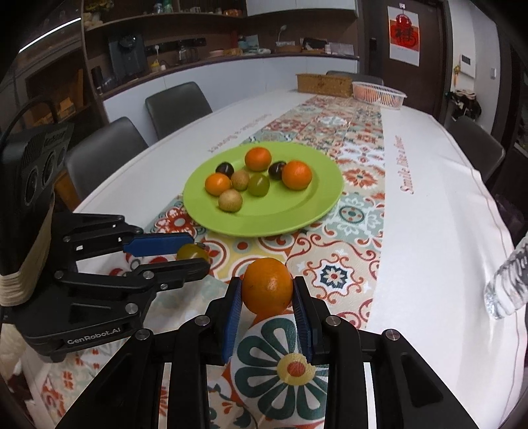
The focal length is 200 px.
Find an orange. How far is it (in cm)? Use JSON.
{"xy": [296, 173], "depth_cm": 24.7}
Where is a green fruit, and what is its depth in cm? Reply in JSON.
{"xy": [259, 183], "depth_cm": 25.1}
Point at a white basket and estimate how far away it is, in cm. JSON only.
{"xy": [382, 96], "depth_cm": 61.9}
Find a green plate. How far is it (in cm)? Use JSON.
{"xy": [284, 210], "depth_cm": 23.9}
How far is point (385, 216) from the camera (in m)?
0.23
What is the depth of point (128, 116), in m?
0.73
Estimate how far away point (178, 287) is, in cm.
12.0
